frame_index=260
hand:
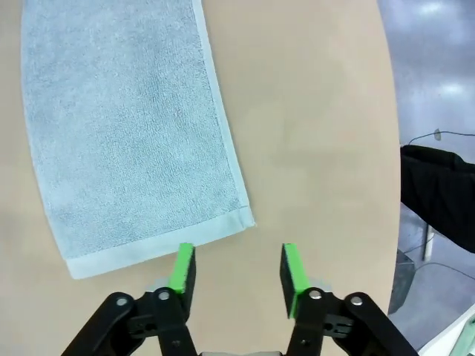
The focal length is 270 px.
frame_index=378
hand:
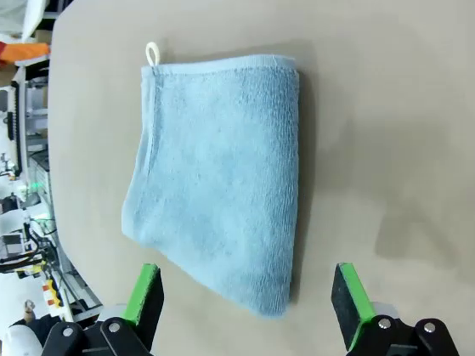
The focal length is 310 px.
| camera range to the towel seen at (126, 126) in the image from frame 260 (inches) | 8 |
